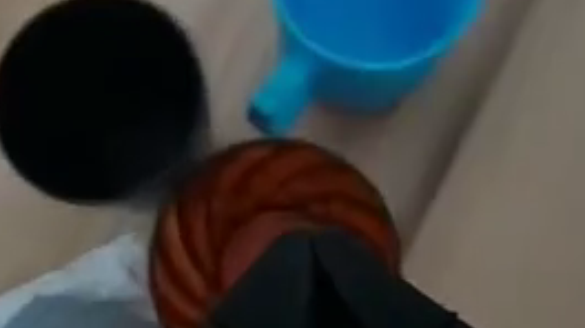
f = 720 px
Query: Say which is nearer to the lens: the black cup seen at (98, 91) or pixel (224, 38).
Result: It's the black cup seen at (98, 91).
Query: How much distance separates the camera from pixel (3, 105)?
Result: 9.8 in from the camera.
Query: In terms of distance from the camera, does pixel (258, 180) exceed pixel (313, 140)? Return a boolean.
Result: false
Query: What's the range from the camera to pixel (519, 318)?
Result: About 12.8 in from the camera.
